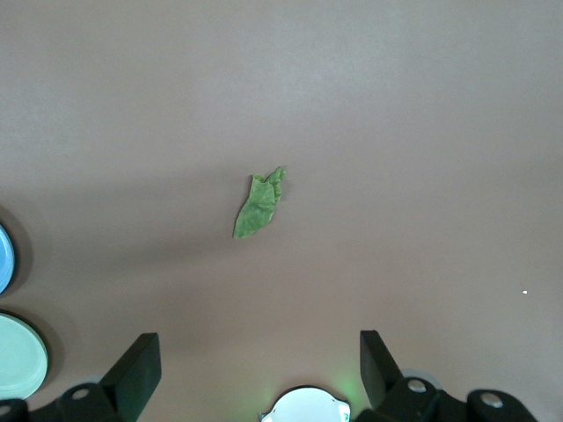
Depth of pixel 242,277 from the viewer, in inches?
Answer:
The depth is 24.6 inches.
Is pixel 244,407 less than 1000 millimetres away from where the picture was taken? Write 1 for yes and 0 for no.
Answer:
1
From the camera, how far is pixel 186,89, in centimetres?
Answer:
Its depth is about 53.4 centimetres.
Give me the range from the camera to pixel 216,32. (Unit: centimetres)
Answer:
Its depth is about 51.6 centimetres.
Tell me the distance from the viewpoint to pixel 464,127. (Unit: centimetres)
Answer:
Around 58.2 centimetres.
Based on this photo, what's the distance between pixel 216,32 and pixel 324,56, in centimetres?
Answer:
Straight line: 16.9 centimetres.
